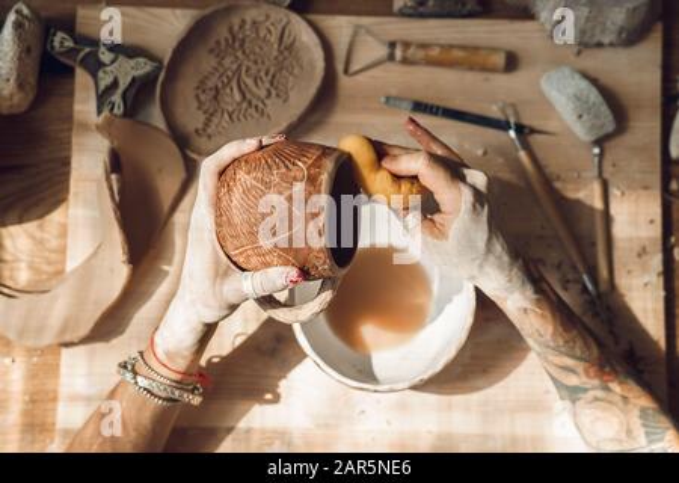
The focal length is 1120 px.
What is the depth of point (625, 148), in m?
1.009
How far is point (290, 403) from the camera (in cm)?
99.3
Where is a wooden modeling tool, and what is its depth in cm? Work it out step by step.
Location: (418, 55)
Edge pixels: (347, 50), (507, 59)
Size in the image = sqrt((507 - 347)^2 + (59 - 50)^2) = 160 px
True size ≈ 14.4 cm
Depth = focal length * true size / size in the image = 1120 * 14.4 / 160 = 100.8 cm
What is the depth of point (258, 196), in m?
0.786
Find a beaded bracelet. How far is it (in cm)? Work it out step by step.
Location: (159, 387)
Edge pixels: (118, 369), (199, 403)
Size in the image = sqrt((199 - 118)^2 + (403 - 369)^2) = 88 px
True size ≈ 7.5 cm
Depth = focal length * true size / size in the image = 1120 * 7.5 / 88 = 95.5 cm
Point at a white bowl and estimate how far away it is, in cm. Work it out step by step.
Location: (409, 352)
Edge pixels: (346, 384), (438, 267)
Size in the image = sqrt((438 - 346)^2 + (384 - 267)^2) = 149 px
True size ≈ 12.9 cm
Depth = focal length * true size / size in the image = 1120 * 12.9 / 149 = 97.0 cm
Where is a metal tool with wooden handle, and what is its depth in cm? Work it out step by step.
Location: (548, 199)
Edge pixels: (501, 104), (598, 299)
Size in the image = sqrt((598 - 501)^2 + (299 - 104)^2) = 218 px
True size ≈ 19.2 cm
Depth = focal length * true size / size in the image = 1120 * 19.2 / 218 = 98.6 cm
